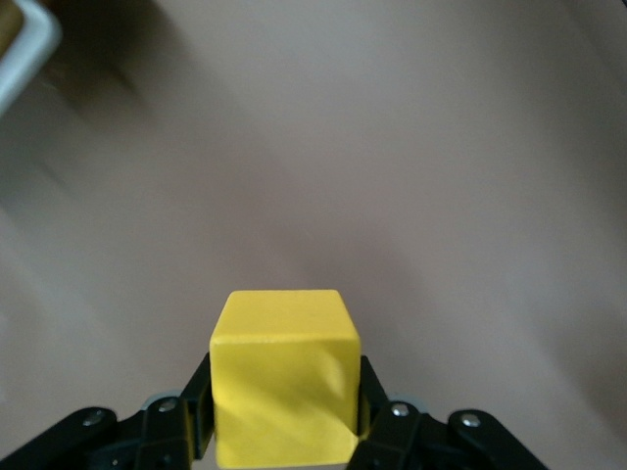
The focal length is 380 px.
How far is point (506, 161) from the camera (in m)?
0.433
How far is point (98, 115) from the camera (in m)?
0.481
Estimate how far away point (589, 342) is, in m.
0.465
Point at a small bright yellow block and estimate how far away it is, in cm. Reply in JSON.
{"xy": [286, 350], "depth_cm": 12.4}
